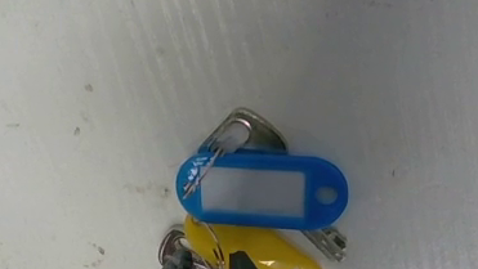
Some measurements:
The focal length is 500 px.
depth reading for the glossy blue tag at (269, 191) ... 14.0 centimetres
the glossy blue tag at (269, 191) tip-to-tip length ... 4.8 centimetres
